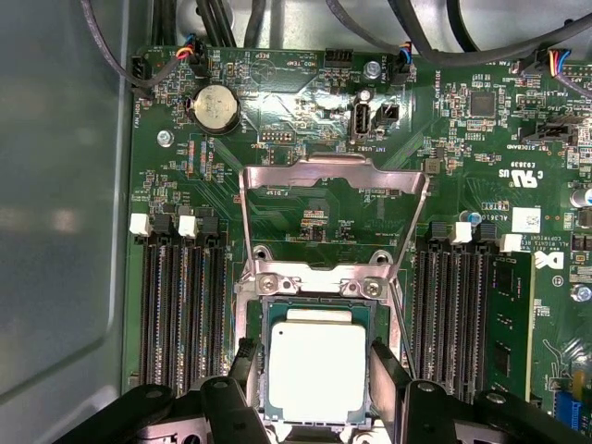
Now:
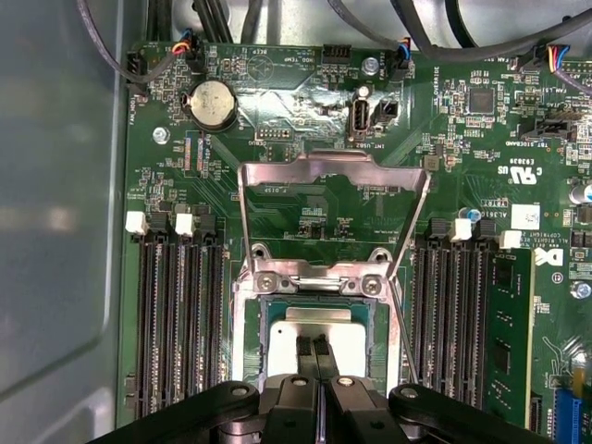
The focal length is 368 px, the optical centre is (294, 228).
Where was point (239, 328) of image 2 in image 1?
[240, 329]
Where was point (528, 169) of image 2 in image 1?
[529, 173]
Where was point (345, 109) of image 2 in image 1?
[347, 113]
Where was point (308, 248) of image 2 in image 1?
[309, 250]
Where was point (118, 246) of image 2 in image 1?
[123, 247]
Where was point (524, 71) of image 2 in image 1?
[525, 75]
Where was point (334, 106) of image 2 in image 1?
[336, 110]
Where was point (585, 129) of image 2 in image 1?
[586, 133]
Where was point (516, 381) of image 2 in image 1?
[516, 384]
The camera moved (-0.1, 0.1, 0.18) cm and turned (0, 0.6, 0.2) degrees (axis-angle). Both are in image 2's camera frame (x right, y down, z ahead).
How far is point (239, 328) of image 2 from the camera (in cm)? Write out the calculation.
In image 1: (240, 329)
Lens distortion: small
With the camera's turn undone = (240, 329) rotated by (0, -0.6, -0.2) degrees = (236, 329)
Shift in x = 236 - 239 = -3 px, too small to triangulate
Depth by eye ≈ 16.9 cm
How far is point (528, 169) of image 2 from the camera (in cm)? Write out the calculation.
In image 1: (529, 173)
Lens distortion: small
With the camera's turn undone = (529, 173) rotated by (0, -0.6, -0.2) degrees = (523, 173)
Shift in x = 523 - 528 = -5 px, too small to triangulate
Depth by eye ≈ 17.1 cm
